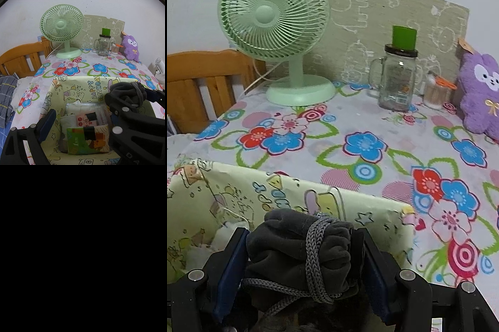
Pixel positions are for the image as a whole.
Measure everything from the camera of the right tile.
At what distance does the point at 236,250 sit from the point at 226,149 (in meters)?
0.305

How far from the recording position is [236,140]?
366 mm

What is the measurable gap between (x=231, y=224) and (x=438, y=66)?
0.595 m

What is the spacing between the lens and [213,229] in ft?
0.656

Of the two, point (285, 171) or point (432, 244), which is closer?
point (432, 244)

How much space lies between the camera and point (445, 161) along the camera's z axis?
0.346 metres

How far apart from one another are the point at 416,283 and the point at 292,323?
0.251 ft

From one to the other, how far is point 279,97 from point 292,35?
166mm

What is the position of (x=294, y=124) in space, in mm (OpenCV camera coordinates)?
(-72, -81, 410)

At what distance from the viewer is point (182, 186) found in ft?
0.520

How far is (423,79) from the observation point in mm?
532

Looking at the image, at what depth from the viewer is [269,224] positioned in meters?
0.105

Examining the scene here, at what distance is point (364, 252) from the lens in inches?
3.77

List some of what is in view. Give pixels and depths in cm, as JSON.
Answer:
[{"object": "yellow cartoon-print box", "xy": [232, 179], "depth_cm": 17.1}]

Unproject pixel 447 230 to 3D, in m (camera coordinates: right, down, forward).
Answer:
(0.149, 0.079, 0.243)

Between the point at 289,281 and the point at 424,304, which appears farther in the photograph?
the point at 289,281

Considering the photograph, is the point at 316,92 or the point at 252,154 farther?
the point at 316,92

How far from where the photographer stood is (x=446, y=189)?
0.977 ft
